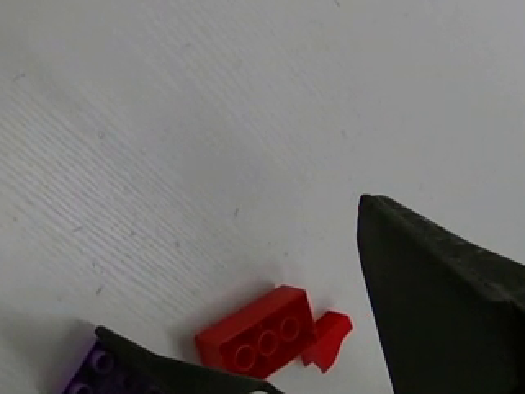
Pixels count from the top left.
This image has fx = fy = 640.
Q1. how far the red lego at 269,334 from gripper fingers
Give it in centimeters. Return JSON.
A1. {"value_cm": 20.6}

